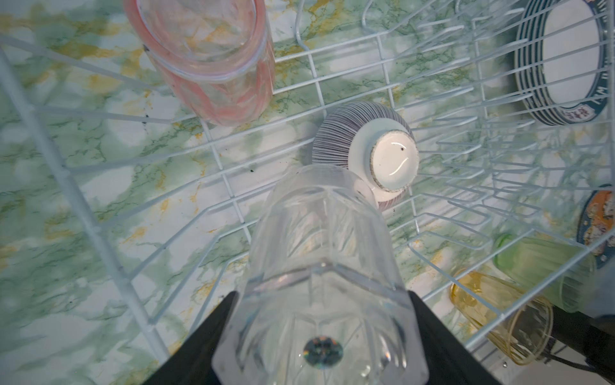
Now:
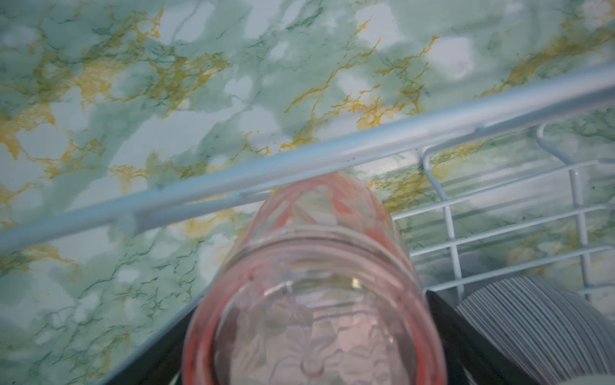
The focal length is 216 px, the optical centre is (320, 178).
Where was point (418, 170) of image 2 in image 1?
[294, 43]
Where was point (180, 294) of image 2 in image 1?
[88, 151]
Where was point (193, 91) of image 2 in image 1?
out of view
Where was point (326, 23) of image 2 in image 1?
out of view
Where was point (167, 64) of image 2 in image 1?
out of view
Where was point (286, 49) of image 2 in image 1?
out of view
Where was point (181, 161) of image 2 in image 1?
[75, 13]
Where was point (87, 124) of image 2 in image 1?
out of view
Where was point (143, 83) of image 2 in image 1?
out of view
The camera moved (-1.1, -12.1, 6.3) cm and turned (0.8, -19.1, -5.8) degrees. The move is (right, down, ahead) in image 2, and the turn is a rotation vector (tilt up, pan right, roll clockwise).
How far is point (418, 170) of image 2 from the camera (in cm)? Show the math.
Same point in image 1: (294, 43)
Lens distortion: small, but non-square pixels can throw off triangulation
Depth by eye: about 15.9 cm
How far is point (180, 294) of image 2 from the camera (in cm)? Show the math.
Same point in image 1: (88, 151)
Lens distortion: small, but non-square pixels can throw off triangulation
Depth by eye: about 17.2 cm
